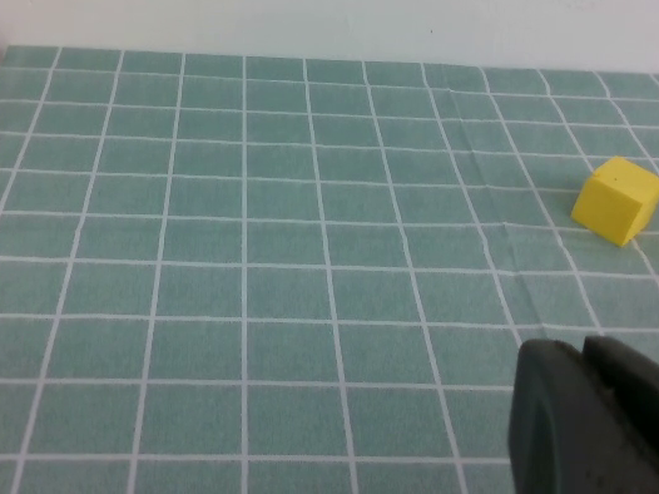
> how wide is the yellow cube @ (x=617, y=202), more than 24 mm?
Yes.
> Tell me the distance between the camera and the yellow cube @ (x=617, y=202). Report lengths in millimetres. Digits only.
464
